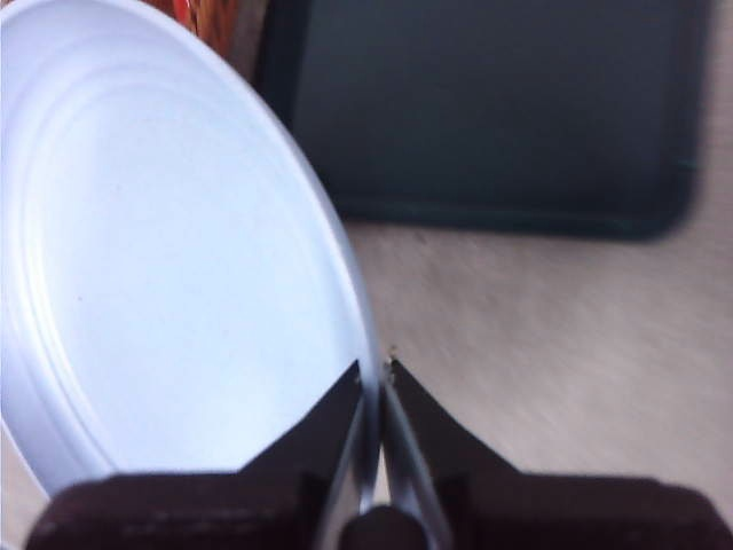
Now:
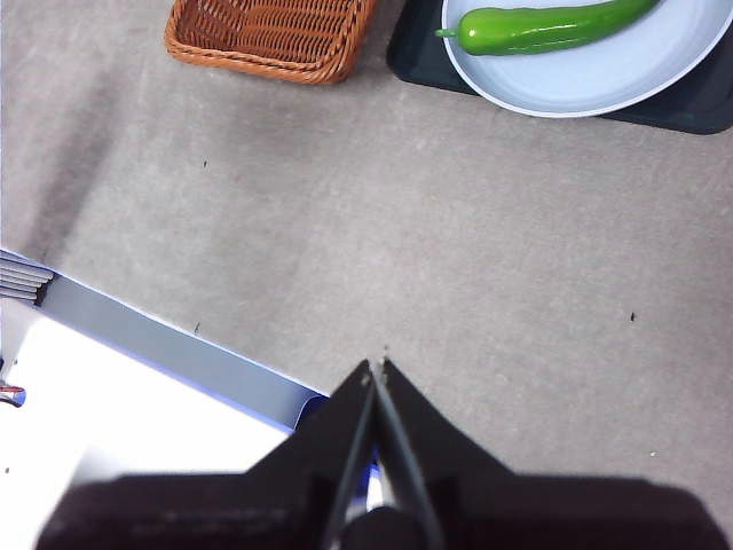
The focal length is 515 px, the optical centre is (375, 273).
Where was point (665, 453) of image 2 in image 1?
out of view
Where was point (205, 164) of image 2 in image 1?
hidden
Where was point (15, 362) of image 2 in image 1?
out of view
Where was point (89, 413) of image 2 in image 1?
out of view
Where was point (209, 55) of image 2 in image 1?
hidden
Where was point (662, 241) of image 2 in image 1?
[621, 403]
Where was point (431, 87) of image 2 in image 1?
hidden
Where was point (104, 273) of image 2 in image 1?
out of view
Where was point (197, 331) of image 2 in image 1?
out of view
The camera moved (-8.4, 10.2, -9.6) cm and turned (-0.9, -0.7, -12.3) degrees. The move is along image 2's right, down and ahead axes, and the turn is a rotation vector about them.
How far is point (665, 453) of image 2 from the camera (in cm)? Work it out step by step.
In image 1: out of view, so can't triangulate
Estimated depth ≈ 31.3 cm
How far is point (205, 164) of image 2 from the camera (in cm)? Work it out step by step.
In image 1: hidden, so can't triangulate
Estimated depth ≈ 49.5 cm
